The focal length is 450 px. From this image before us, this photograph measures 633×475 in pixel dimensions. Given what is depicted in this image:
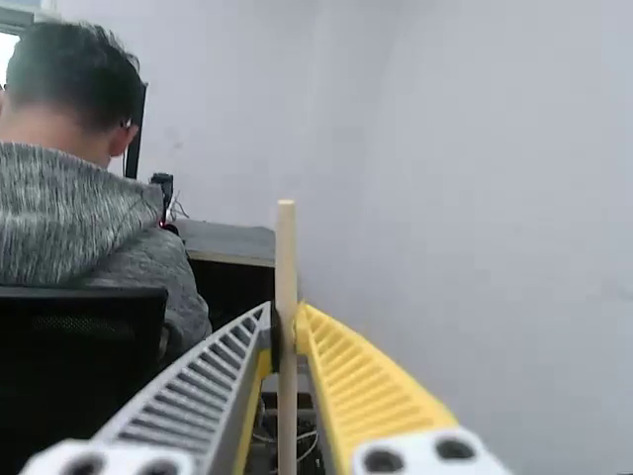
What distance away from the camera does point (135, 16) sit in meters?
1.45

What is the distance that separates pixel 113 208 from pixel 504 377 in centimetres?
76.4

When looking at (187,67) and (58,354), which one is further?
(187,67)

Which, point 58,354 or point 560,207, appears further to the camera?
point 560,207

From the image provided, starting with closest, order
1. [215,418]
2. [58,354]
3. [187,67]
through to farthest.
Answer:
1. [215,418]
2. [58,354]
3. [187,67]

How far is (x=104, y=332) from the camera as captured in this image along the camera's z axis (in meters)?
0.52

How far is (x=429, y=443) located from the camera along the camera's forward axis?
0.07 m

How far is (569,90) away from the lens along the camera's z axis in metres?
0.77

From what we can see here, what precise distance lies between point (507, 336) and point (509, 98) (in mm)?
465

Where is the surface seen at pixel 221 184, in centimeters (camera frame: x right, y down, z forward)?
(-30.5, -17.1, 162.1)

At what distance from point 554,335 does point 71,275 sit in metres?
0.75

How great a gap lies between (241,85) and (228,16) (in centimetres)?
22.2

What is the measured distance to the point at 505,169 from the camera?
2.917ft

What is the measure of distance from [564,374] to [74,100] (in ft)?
2.79

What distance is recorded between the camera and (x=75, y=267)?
1.680ft

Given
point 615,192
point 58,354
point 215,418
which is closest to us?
point 215,418

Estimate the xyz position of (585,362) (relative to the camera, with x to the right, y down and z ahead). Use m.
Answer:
(0.448, 0.210, 0.724)

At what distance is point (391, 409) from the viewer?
3.47 inches

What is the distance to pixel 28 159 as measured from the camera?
1.631ft

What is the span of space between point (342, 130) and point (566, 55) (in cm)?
78.5

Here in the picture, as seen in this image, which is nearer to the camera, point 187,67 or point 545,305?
point 545,305

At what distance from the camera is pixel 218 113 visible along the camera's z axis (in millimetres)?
1566

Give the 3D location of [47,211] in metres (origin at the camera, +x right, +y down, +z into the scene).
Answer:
(-0.282, -0.023, 0.494)
